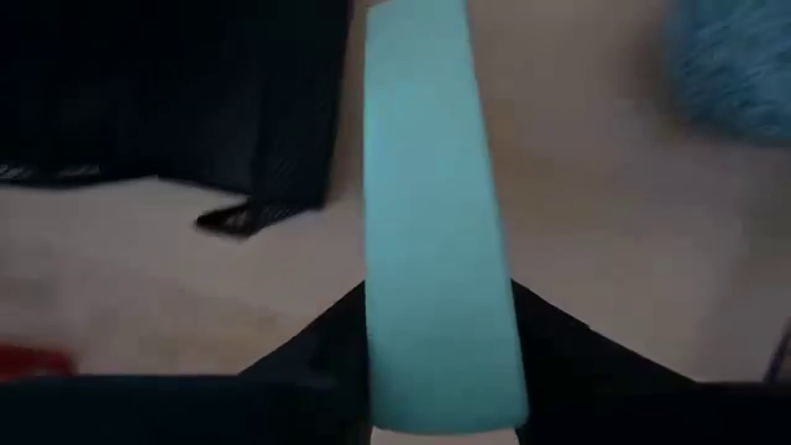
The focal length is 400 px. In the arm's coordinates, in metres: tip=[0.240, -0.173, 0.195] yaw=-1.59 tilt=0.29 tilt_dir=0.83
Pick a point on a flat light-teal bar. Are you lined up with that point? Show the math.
Flat light-teal bar: pixel (433, 210)
Going straight down, the gripper lands at: (435, 291)
Error right in the image ~ 0.002 m
Error up in the image ~ 0.026 m
Image right, in the arm's axes = (cos(yaw), sin(yaw)) = (cos(-1.59), sin(-1.59)) = (-0.019, -1.000)
Image up, in the arm's axes = (-sin(yaw), cos(yaw)) = (1.000, -0.019)
Move = error right * image right + error up * image up = 0.002 * (-0.019, -1.000) + 0.026 * (1.000, -0.019) = (0.026, -0.002) m
Target = tip + move = (0.240, -0.173) + (0.026, -0.002) = (0.266, -0.175) m
Length of the move = sqrt(0.026**2 + (-0.002)**2) = 0.026 m
Lined up (within 0.02 m)? 0.026 >= 0.02, so no
